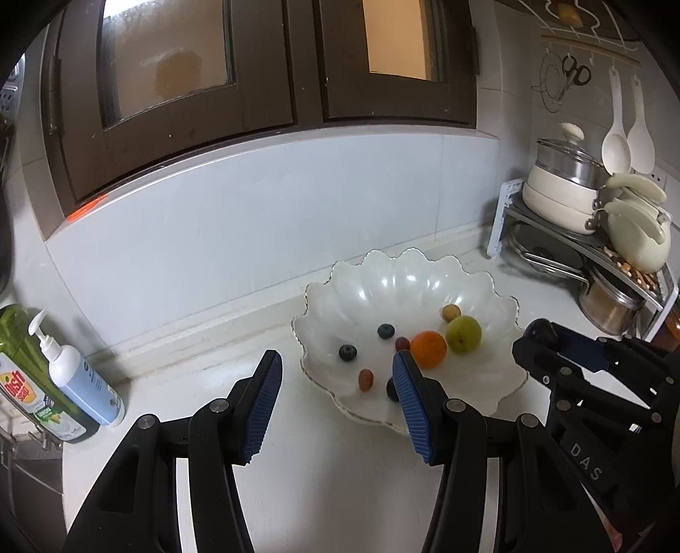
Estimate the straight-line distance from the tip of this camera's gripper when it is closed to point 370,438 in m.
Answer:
0.171

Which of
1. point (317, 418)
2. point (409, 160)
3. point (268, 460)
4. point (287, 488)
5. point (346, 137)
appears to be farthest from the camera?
point (409, 160)

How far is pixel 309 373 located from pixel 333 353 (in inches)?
3.26

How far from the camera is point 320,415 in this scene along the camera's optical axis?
269mm

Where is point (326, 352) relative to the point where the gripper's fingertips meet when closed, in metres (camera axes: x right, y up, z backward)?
(-0.013, -0.042, -0.179)

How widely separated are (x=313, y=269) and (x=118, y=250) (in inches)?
10.60

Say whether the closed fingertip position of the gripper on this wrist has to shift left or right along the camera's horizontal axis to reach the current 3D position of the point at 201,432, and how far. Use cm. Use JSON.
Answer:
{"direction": "left", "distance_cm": 4.0}

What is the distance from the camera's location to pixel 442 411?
0.242 ft

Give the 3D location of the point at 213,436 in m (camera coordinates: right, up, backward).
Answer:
(-0.036, -0.042, -0.060)

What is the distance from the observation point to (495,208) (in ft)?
1.656

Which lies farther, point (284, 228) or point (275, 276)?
point (275, 276)

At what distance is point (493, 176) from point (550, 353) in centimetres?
48.4

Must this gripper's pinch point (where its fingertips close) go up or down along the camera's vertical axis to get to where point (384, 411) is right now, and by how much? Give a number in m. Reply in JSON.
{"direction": "down", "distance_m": 0.092}

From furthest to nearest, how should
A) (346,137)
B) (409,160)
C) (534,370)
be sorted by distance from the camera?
(409,160) > (346,137) > (534,370)

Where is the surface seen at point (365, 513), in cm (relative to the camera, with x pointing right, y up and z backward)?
(2.6, -21.1, -17.7)

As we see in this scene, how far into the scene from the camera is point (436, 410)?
0.075 m

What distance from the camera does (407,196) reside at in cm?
38.0

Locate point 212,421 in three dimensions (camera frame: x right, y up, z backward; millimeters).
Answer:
(-39, -41, -67)

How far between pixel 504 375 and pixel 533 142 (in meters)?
0.585

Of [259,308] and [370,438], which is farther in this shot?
[259,308]

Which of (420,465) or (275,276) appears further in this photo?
(275,276)

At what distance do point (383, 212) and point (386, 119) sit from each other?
6.37 inches

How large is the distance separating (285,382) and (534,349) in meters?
0.272

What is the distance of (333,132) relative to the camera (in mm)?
297

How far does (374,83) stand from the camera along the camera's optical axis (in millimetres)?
311

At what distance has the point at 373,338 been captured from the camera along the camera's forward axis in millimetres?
343

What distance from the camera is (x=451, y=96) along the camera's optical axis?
371mm
